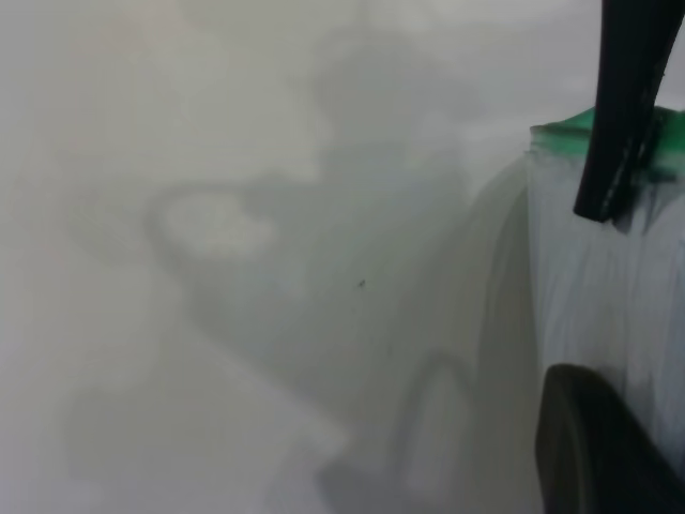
how much further back is the surface at column 396, row 62 compared to the surface at column 1, row 220
a. 7 cm
b. 12 cm
a
how much further back is the surface at column 417, row 25 compared to the surface at column 15, row 137
a. 6 cm
b. 3 cm
a
Tell me the distance between the camera and the surface at column 389, row 61.
a. 33 cm
b. 20 cm
a
Estimate the distance that separates the surface at column 15, row 137 and the surface at column 387, row 79.
a. 10 cm
b. 28 cm
c. 17 cm
d. 46 cm
c
